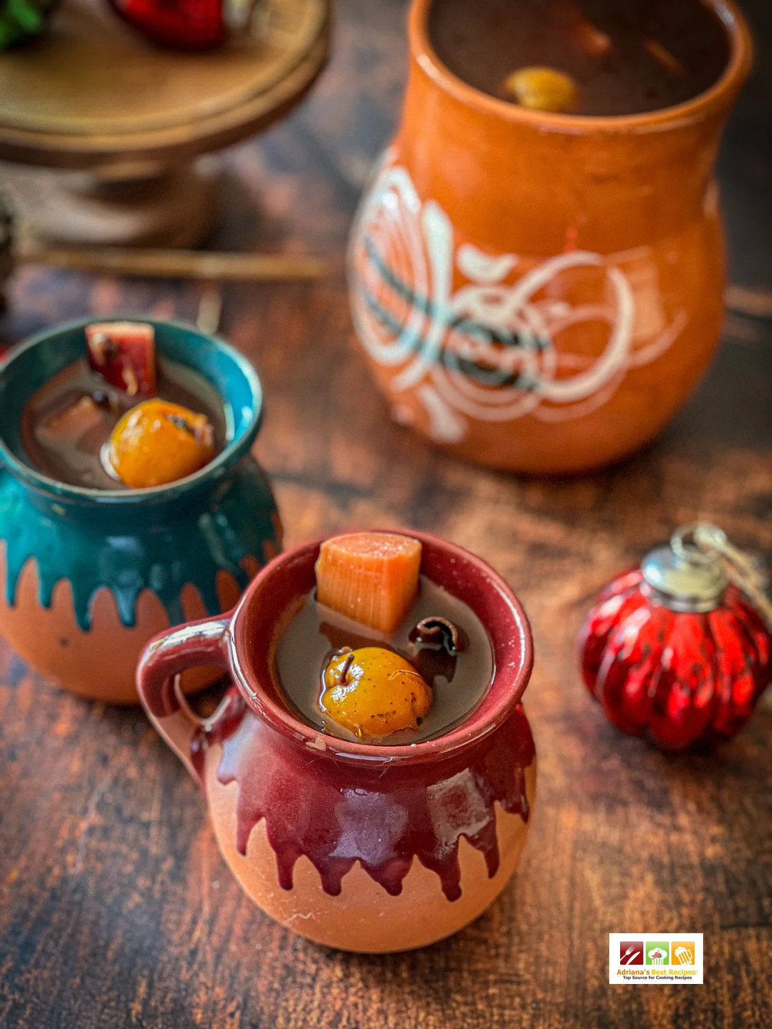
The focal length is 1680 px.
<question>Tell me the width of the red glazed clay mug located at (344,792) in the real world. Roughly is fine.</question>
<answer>roughly 4 in</answer>
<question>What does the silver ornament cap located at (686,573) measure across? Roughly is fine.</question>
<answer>roughly 1 in</answer>
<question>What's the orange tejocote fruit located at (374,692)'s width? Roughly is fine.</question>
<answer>roughly 1 in</answer>
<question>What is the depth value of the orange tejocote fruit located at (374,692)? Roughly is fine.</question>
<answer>roughly 17 in</answer>
